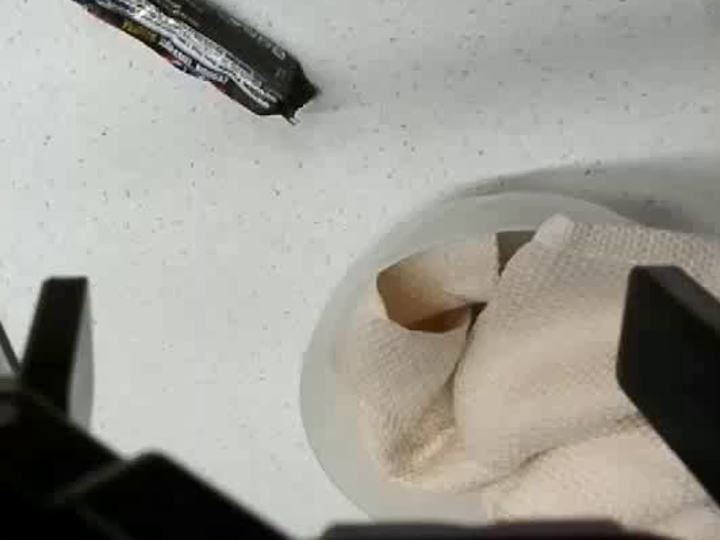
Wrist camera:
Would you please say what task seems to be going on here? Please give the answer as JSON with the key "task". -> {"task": "picking up a beige cloth from a bowl, or placing it there"}
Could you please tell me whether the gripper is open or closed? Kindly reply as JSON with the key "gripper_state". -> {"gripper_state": "open"}
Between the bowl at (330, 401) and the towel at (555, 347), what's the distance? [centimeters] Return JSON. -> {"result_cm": 10.1}
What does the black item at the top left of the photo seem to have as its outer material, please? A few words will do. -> Thin plastic or foil wrapper
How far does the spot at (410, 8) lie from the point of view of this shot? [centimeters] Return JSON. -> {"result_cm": 46.0}
